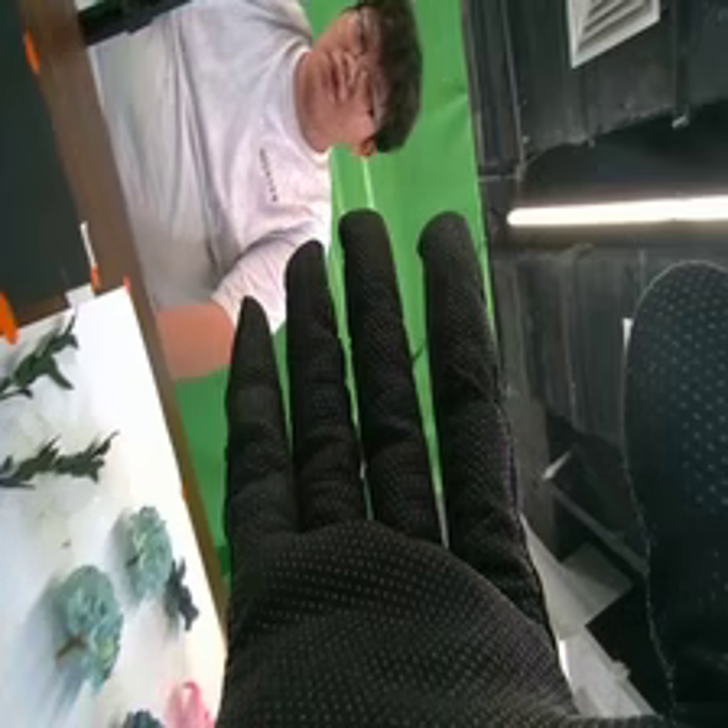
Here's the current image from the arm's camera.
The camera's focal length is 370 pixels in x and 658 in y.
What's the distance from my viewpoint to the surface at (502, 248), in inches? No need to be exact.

115 inches

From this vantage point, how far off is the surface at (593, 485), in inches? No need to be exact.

113 inches

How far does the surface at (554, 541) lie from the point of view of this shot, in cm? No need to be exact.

337 centimetres

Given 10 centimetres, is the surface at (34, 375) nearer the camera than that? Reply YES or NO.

NO

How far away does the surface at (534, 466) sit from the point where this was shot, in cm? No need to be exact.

332 centimetres

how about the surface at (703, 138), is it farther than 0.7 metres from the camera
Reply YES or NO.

YES

